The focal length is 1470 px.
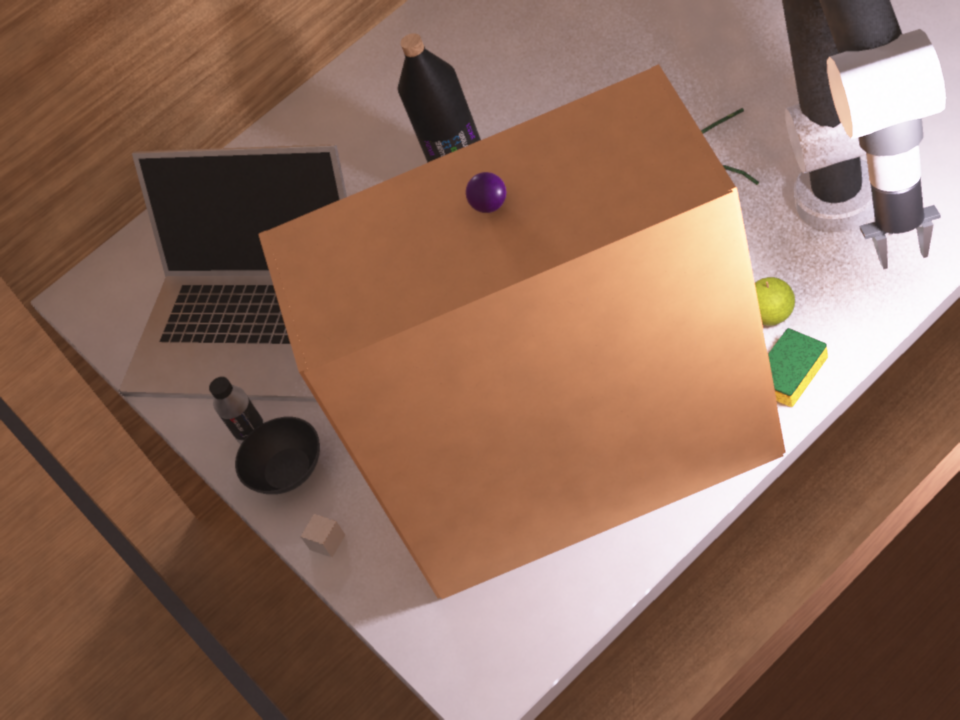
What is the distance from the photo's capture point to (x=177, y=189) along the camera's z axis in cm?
225.5

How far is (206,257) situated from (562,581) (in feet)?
2.71

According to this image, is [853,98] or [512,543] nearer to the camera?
[853,98]

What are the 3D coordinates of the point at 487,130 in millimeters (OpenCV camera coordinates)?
(12, -368, 2364)

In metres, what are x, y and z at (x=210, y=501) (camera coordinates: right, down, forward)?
(-0.538, 0.282, 2.937)

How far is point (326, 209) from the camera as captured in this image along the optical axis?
1.62 metres

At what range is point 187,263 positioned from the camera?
2.32 meters

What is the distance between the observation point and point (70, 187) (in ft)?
7.71

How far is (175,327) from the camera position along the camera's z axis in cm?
226.9

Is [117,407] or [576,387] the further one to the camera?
[117,407]

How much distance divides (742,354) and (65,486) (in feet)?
3.01

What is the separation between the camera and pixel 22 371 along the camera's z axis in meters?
3.33

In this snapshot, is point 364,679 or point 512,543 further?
point 364,679

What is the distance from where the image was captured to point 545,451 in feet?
5.60

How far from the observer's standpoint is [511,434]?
166.4 cm

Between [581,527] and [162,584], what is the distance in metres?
0.53

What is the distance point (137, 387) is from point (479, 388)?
31.92 inches

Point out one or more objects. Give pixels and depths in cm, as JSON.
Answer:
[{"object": "sponge", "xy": [795, 364], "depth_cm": 190.3}, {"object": "bottle", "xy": [234, 408], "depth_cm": 204.0}]
